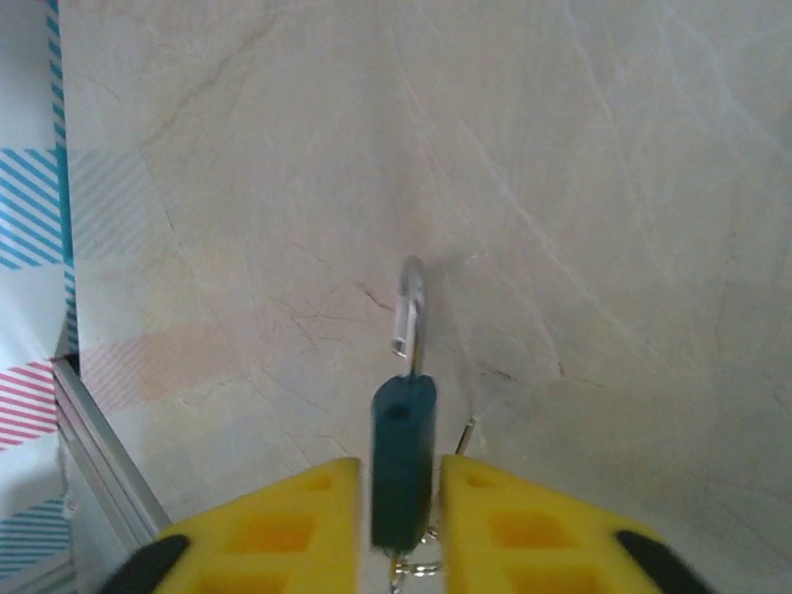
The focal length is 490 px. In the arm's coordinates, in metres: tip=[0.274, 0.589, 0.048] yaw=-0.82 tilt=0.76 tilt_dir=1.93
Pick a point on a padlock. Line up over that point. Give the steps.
Padlock: at (405, 457)
Going straight down, the gripper lands at: (398, 482)
Error right in the image ≈ 0.003 m
Error up in the image ≈ 0.006 m
Image right, in the arm's axes = (cos(yaw), sin(yaw)) = (cos(-0.82), sin(-0.82)) = (0.682, -0.731)
Image up, in the arm's axes = (-sin(yaw), cos(yaw)) = (0.731, 0.682)
Move = error right · image right + error up · image up = 0.003 · (0.682, -0.731) + 0.006 · (0.731, 0.682) = (0.006, 0.002) m
New position = tip + move = (0.274, 0.589) + (0.006, 0.002) = (0.280, 0.591) m
Distance to move = √(0.006² + 0.002²) = 0.006 m
Lined up before moving (within 0.02 m)? 0.006 < 0.02, so yes
